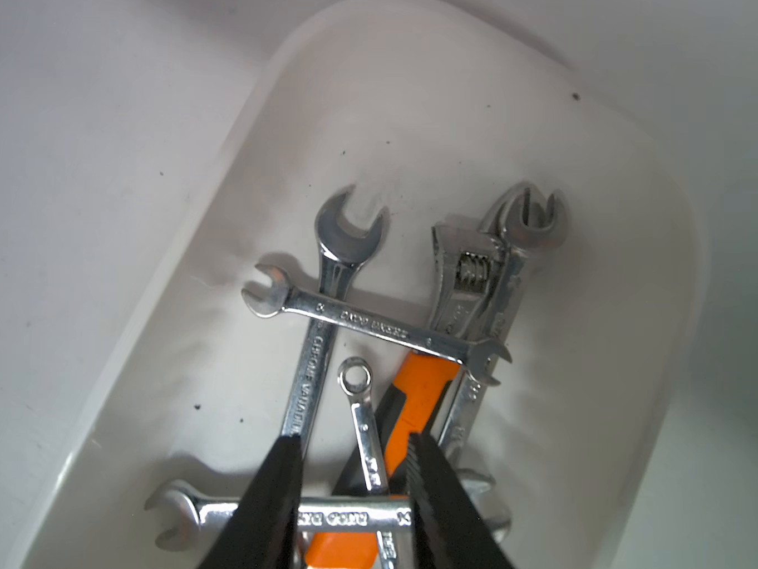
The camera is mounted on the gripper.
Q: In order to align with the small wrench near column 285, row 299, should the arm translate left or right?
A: left
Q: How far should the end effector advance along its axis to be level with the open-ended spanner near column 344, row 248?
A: 93 mm
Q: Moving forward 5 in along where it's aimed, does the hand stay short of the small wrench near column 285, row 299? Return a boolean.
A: false
